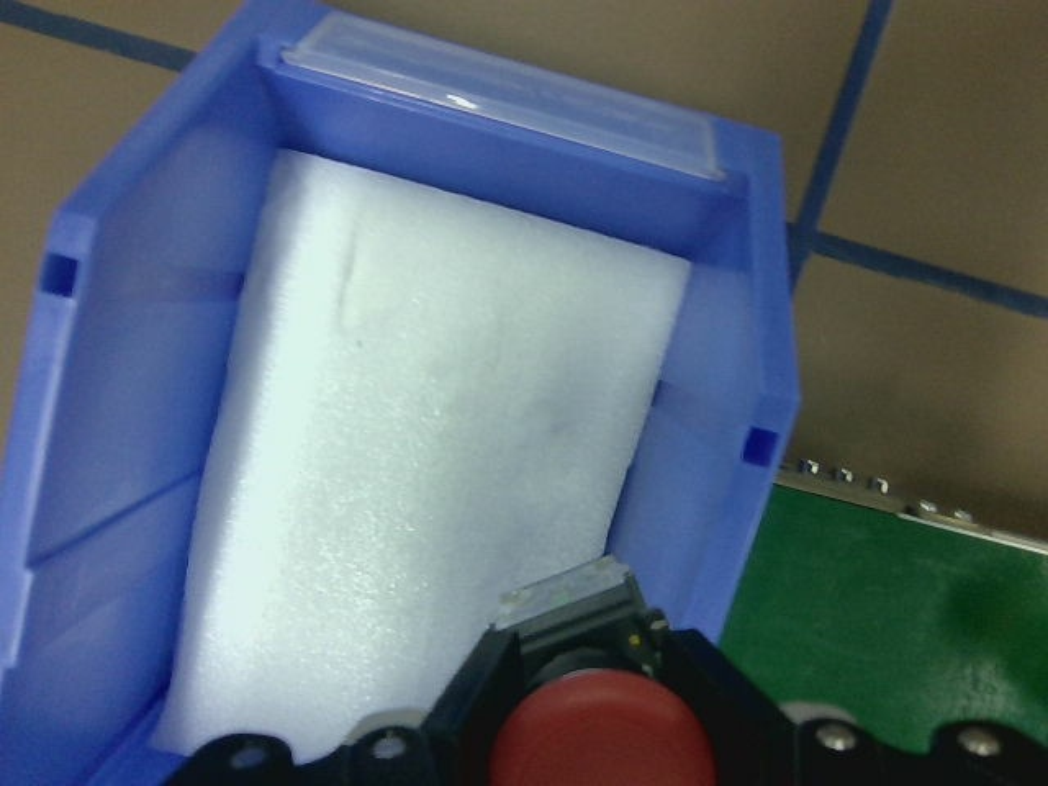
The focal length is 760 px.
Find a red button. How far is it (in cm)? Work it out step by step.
Position in the image: (606, 727)
Endpoints: (503, 727), (701, 727)
Apparent size = 701 − 503 = 198 px
Physical size ≈ 3.3 cm
Distance from the camera = focal length × physical size ÷ apparent size = 760 × 3.3 ÷ 198 = 12.7 cm
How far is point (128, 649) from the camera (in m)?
0.29
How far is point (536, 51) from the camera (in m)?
0.32
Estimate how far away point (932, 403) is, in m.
0.35
